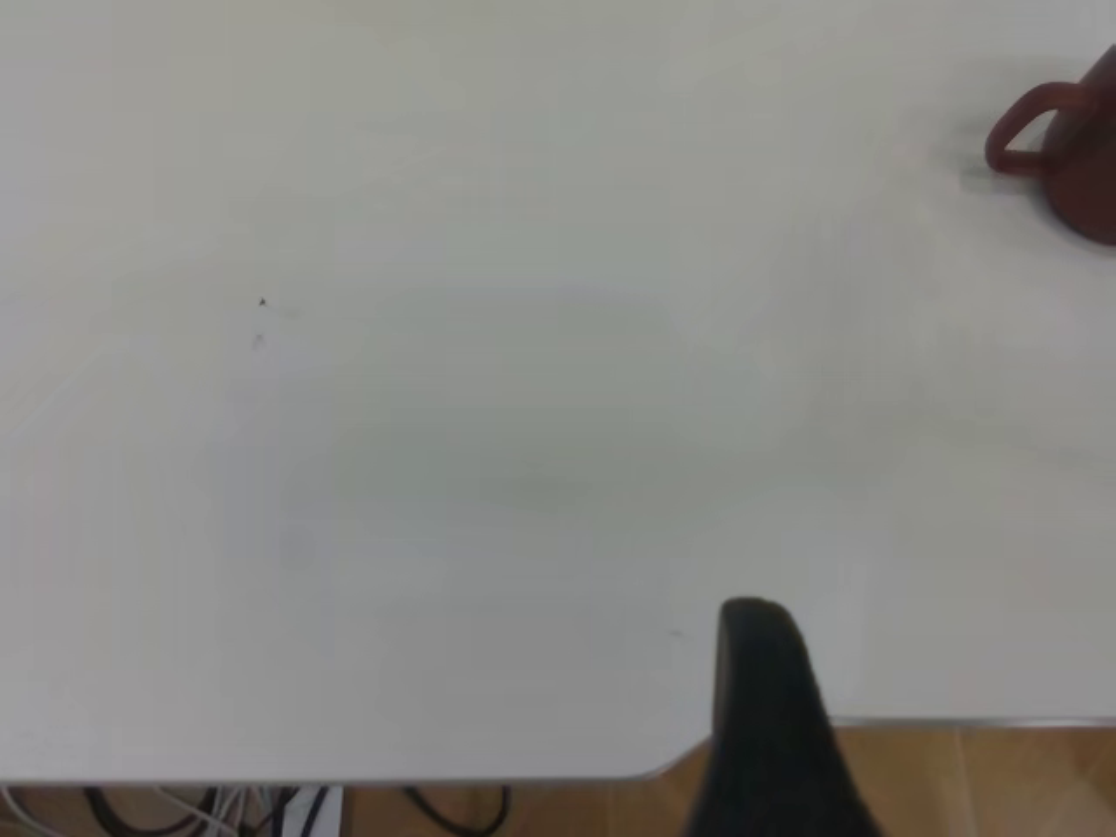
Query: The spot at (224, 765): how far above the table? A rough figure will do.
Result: approximately 0 millimetres
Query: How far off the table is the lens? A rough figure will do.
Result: approximately 476 millimetres
